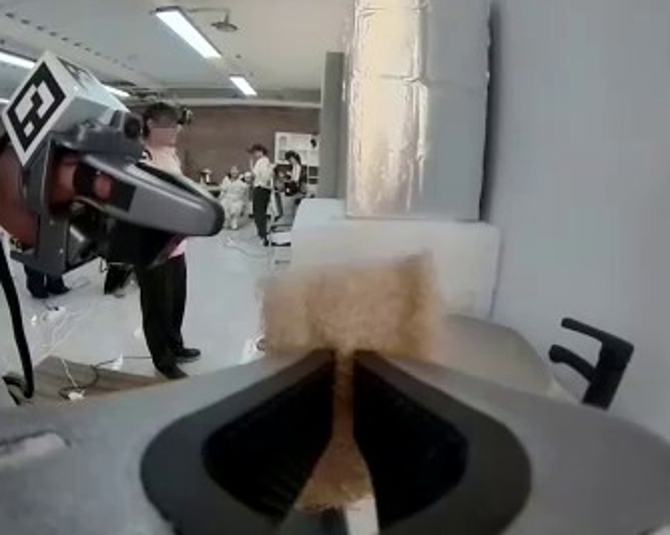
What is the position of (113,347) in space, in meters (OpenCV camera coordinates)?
(-1.648, 0.670, 2.046)

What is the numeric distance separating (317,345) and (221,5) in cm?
343.9

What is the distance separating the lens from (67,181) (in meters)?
0.180

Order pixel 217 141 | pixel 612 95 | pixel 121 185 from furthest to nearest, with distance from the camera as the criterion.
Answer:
pixel 217 141 → pixel 612 95 → pixel 121 185

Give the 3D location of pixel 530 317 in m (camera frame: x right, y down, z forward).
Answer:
(0.425, 0.126, 0.608)

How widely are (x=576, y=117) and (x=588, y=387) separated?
0.464 m

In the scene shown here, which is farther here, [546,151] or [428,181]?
[428,181]

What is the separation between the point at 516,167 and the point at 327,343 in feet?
2.325

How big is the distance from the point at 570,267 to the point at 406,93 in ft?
1.733

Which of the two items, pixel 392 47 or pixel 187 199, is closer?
pixel 187 199

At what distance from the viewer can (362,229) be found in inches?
26.42

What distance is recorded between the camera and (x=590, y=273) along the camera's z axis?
444 mm

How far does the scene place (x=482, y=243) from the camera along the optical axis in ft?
2.290

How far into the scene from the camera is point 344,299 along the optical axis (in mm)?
121

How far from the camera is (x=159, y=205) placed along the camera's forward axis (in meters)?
0.182

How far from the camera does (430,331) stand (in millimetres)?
121

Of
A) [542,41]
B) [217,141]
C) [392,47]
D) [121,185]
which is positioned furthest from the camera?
[217,141]

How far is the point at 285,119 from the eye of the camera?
12.425ft

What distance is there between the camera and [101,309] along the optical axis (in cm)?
245.5

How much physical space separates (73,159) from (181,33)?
10.116 feet

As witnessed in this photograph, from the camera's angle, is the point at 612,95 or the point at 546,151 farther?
the point at 546,151

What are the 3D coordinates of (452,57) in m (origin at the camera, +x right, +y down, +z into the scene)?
(0.295, -0.511, 0.598)

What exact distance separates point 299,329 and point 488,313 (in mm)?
772
